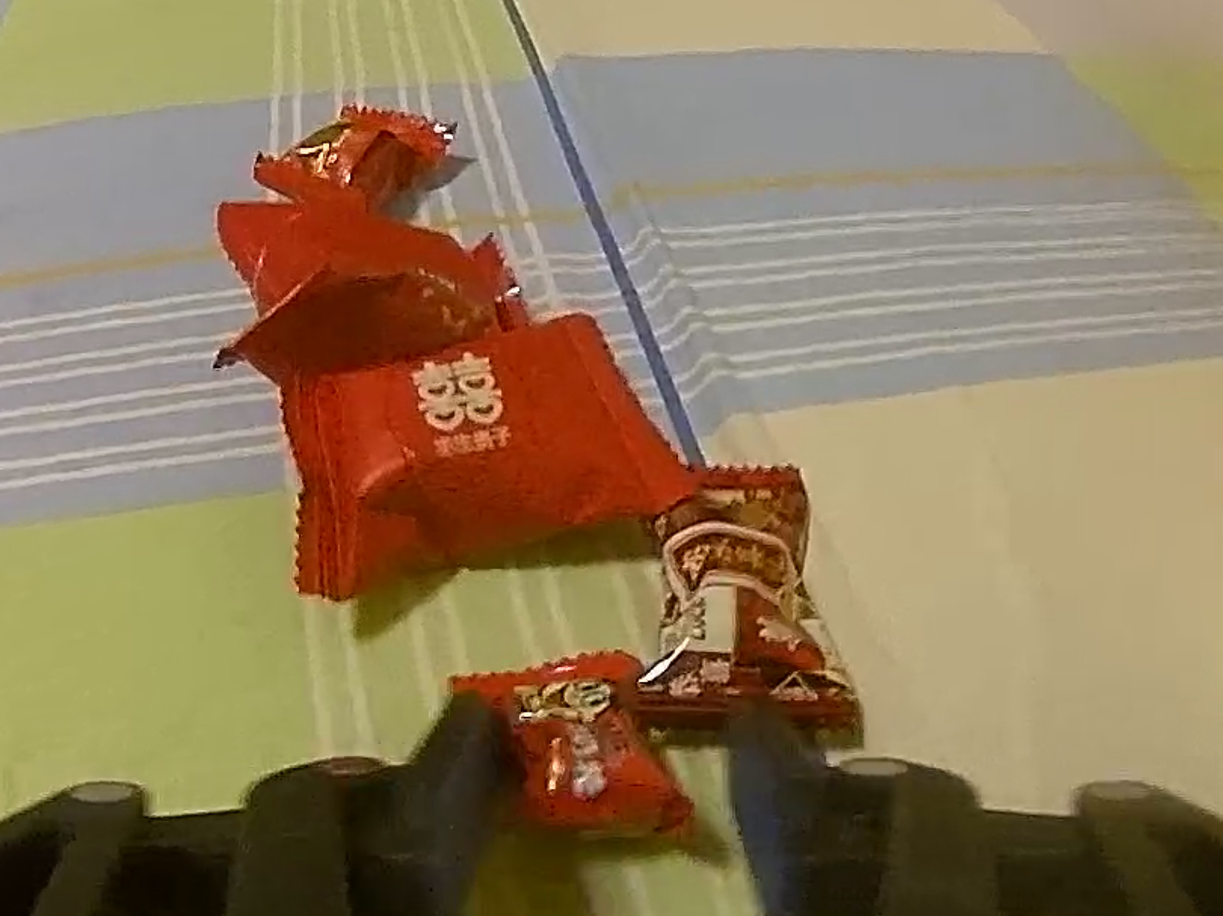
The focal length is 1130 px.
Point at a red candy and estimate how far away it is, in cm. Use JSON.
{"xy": [491, 445], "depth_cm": 18.5}
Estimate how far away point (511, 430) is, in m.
0.187
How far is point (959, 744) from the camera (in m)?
0.175
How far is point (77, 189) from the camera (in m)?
0.263
